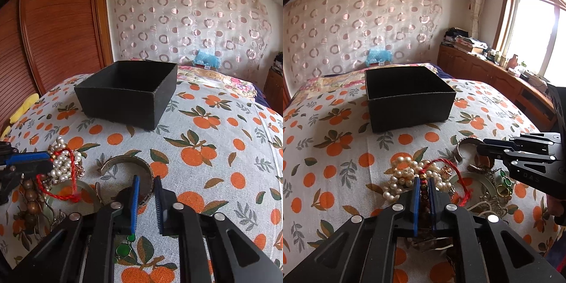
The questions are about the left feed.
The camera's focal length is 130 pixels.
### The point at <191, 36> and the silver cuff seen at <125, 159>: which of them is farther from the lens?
the point at <191, 36>

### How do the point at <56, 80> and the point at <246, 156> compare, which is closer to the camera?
the point at <246, 156>

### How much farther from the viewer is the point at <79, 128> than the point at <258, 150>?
roughly 2.3 in

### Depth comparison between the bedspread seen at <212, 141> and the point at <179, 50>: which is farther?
the point at <179, 50>

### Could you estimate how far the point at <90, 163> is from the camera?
roughly 6.0 in

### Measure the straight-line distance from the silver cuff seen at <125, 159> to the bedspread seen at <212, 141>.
roughly 4.4 in

